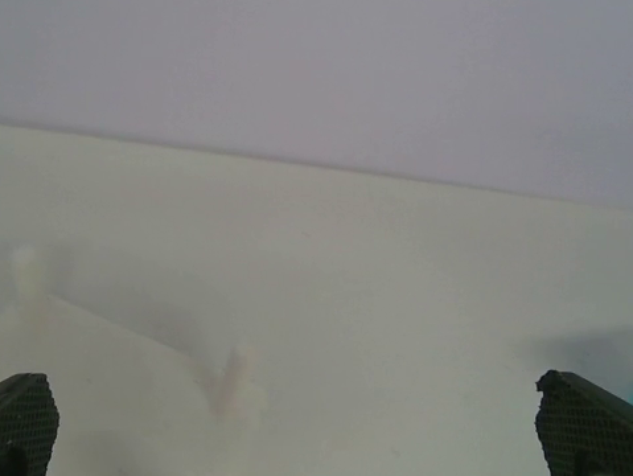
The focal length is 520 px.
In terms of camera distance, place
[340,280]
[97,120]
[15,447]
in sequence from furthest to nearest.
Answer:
[97,120] > [340,280] > [15,447]

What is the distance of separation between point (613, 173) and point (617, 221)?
0.171 feet

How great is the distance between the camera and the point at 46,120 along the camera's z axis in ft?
1.374

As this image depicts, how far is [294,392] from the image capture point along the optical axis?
1.047ft

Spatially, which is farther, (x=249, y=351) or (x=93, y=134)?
(x=93, y=134)

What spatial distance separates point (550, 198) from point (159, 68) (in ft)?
1.351

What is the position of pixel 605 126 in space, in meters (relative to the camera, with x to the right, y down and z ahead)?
(0.273, -0.106, 0.498)

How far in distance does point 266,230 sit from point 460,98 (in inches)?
8.19

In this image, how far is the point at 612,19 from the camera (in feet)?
1.382

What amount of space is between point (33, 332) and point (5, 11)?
9.34 inches

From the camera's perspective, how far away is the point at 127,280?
33.9cm

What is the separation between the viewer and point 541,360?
1.293ft

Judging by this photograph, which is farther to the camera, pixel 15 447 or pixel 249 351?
pixel 249 351

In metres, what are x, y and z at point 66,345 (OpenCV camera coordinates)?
(-0.140, 0.060, 0.283)

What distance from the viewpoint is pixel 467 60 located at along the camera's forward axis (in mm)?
431

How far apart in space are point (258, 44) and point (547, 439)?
366mm

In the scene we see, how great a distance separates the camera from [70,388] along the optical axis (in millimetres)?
269

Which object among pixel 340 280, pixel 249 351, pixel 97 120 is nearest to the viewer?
pixel 249 351

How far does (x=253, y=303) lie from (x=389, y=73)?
0.727ft

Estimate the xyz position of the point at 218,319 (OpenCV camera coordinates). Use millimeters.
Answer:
(-64, 53, 339)

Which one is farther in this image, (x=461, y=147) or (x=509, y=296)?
(x=461, y=147)

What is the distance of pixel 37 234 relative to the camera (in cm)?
34.4

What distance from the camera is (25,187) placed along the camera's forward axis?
370 mm
